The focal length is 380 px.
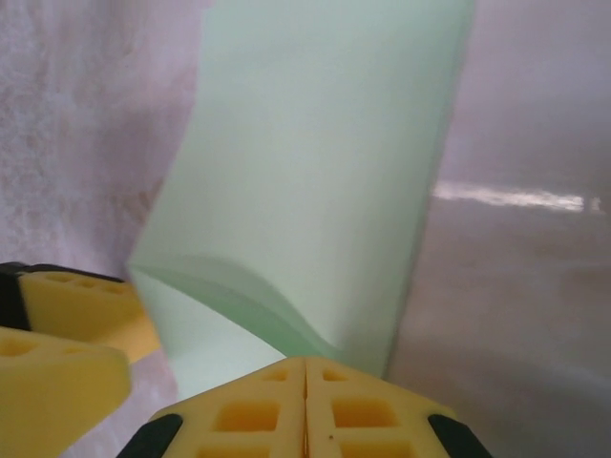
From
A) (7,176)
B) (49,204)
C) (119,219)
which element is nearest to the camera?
(119,219)

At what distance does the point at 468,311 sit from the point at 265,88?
3.28 inches

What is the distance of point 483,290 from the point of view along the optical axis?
0.08 meters

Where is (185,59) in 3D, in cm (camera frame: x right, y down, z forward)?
(-4.5, -6.5, 14.0)

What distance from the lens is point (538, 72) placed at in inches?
2.62

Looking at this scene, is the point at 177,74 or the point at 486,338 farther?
the point at 177,74

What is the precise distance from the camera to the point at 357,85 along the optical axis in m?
0.09

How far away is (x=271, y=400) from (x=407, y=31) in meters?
0.08

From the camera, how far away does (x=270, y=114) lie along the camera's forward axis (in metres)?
0.11

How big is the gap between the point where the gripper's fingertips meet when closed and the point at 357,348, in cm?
1.5

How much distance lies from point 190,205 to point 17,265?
0.08 meters

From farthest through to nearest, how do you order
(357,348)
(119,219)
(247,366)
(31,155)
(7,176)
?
(7,176), (31,155), (119,219), (247,366), (357,348)

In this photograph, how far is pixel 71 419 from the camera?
0.10m

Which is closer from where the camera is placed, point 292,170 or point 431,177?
point 431,177

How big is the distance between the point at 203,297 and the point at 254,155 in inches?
2.41

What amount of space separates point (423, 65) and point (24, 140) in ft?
1.15

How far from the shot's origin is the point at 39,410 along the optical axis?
0.09 metres

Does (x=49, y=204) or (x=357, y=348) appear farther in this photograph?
(x=49, y=204)

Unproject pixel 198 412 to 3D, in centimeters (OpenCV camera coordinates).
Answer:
(-1.9, 3.1, 6.5)

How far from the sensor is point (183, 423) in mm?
61

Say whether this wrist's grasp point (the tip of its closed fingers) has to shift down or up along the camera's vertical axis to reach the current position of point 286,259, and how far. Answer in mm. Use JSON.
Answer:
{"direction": "up", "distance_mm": 27}

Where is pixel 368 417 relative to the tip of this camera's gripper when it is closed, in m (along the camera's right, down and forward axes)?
(0.011, 0.000, -0.022)

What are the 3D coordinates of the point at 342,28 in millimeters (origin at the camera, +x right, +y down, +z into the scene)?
(9, -51, 93)

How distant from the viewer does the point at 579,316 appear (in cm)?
6.5

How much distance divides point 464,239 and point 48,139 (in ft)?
0.97

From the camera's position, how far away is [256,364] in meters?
0.13

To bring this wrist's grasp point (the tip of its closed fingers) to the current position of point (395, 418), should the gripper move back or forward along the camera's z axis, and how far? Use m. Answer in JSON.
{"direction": "back", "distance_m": 0.029}
